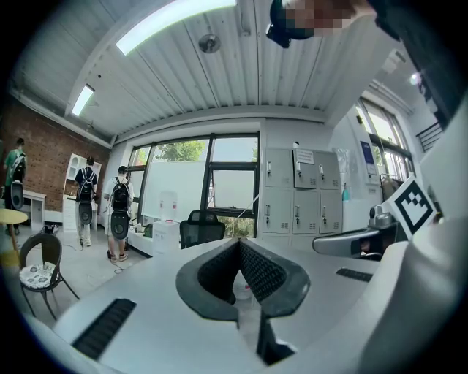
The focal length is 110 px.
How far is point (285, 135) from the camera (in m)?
1.608
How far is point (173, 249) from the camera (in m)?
1.338
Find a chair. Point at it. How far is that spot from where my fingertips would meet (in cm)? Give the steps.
Where the fingertips would meet: pixel (243, 236), depth ≈ 11.0 cm
Chair: pixel (201, 229), depth ≈ 118.1 cm
Ahead = object depth − fingertip depth = 118.1 − 11.0 = 107.1 cm
Right of the fingertips ≈ -40.0 cm
Down from the fingertips ≈ 44.1 cm
Total distance = √(ahead² + right² + down²) = √(107.1² + (-40.0)² + 44.1²) = 122.5 cm
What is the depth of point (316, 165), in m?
1.016
